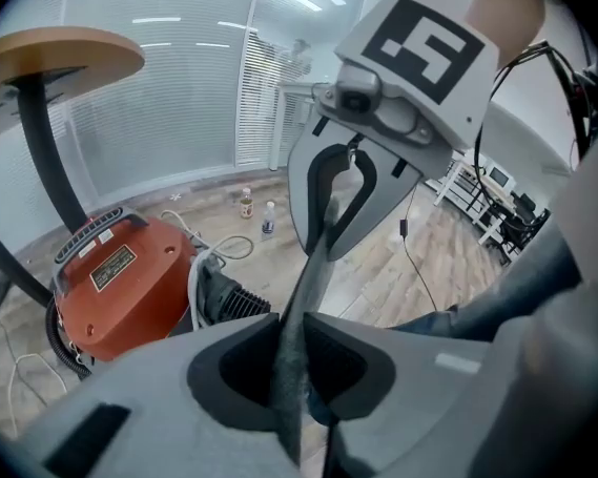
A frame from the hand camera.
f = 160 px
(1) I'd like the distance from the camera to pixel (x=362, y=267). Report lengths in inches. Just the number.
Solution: 32.2
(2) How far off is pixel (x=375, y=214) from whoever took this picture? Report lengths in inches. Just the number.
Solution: 4.4
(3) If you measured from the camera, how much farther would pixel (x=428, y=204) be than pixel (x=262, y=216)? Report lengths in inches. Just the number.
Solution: 41.2
